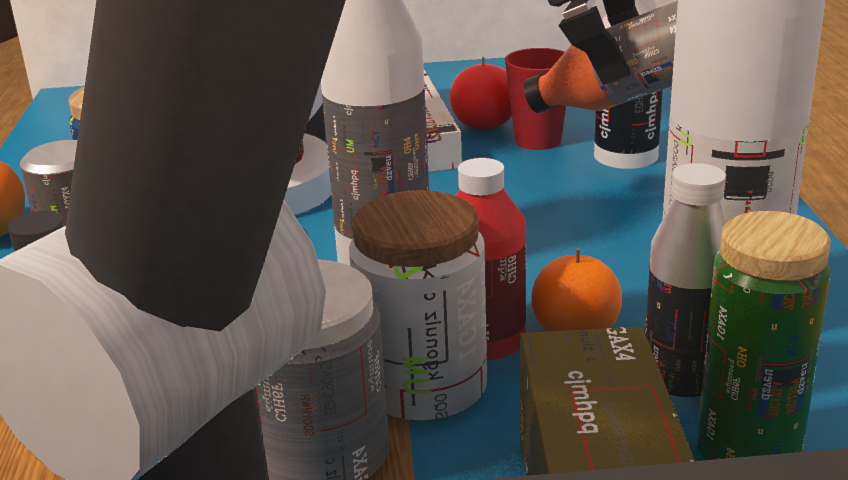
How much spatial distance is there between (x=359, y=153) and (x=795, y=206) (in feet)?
0.996

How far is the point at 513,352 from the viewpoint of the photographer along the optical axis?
29.42 inches

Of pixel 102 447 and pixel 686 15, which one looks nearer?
pixel 102 447

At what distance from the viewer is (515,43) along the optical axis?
4.256 feet

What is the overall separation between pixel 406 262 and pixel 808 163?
2.253 meters

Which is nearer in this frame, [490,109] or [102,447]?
[102,447]

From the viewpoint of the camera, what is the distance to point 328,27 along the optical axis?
0.331 metres

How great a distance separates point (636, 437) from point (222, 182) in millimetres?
281

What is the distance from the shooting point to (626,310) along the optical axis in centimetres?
79.0

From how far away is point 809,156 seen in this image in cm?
269.2

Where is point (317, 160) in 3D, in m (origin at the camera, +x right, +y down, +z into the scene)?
(-0.096, -0.072, 0.969)

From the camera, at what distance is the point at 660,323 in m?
0.657

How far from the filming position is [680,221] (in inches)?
24.71

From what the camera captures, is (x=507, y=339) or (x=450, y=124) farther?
(x=450, y=124)

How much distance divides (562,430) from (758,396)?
12.1cm

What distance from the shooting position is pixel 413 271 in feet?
2.064

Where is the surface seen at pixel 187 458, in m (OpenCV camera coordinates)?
(-0.095, 0.088, 0.434)
